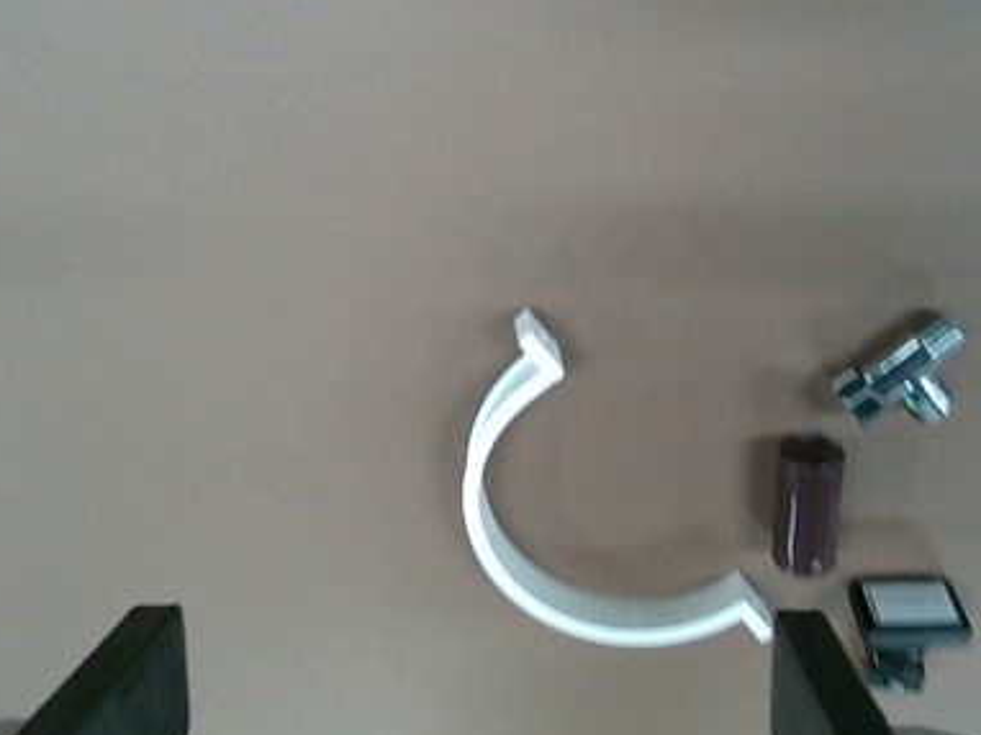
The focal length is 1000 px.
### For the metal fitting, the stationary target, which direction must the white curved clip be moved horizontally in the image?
right

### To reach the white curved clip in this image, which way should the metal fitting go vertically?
down

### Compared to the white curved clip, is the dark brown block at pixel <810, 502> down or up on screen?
up

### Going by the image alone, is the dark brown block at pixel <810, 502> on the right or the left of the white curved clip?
right

